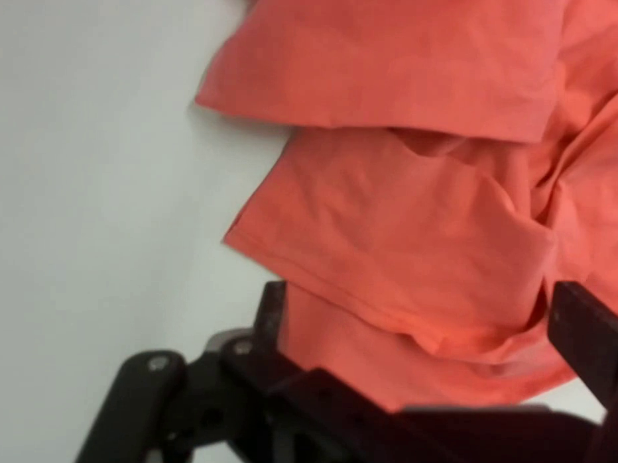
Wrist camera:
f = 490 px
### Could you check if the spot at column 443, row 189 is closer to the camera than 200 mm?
No.

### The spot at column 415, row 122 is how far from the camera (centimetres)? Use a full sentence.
The camera sees the spot at column 415, row 122 at a depth of 25.2 cm.

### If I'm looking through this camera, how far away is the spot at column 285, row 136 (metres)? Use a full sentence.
The camera sees the spot at column 285, row 136 at a depth of 0.269 m.

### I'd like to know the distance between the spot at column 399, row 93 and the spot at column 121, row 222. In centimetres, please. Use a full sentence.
The straight-line distance between the spot at column 399, row 93 and the spot at column 121, row 222 is 16.8 cm.

